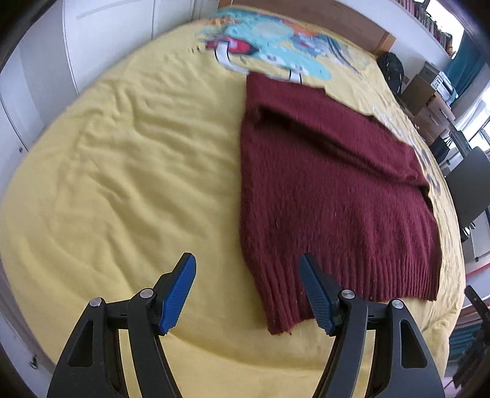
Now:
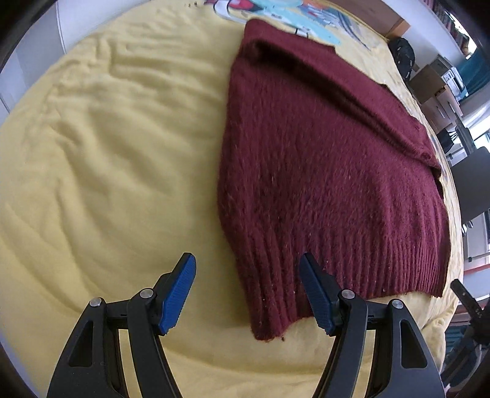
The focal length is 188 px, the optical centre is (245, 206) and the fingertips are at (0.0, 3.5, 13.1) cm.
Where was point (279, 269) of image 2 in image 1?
[284, 285]
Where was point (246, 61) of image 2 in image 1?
[251, 125]
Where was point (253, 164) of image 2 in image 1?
[263, 215]
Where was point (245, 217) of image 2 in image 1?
[260, 252]
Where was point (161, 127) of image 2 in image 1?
[192, 186]
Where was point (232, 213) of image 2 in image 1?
[251, 250]
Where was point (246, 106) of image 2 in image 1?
[255, 170]
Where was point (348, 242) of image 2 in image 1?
[335, 264]
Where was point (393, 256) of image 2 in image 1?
[378, 270]
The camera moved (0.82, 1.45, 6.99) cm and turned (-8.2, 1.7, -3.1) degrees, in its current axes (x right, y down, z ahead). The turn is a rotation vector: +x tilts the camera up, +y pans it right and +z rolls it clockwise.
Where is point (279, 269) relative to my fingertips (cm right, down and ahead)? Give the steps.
Match in image 1: (284, 285)
Lens distortion: too large to triangulate
Depth by eye ≈ 13.9 cm
Right of the camera ≈ 2.6 cm
Down from the camera ≈ 4.9 cm
Offset = (right, down, depth) − fingertips = (2.6, 4.9, 13.9) − (0.0, 3.5, 13.1) = (2.6, 1.4, 0.8) cm
If I closed now, would that point be between the fingertips? maybe
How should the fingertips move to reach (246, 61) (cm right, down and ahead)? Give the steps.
Match in image 1: (251, 125)
Lens distortion: too large to triangulate
Depth by eye ≈ 18.4 cm
Right of the camera ≈ 0.0 cm
Down from the camera ≈ -18.0 cm
Offset = (right, down, depth) − fingertips = (0.0, -18.0, 18.4) − (0.0, 3.5, 13.1) = (0.0, -21.5, 5.3) cm
If I closed now, would that point be between the fingertips? no
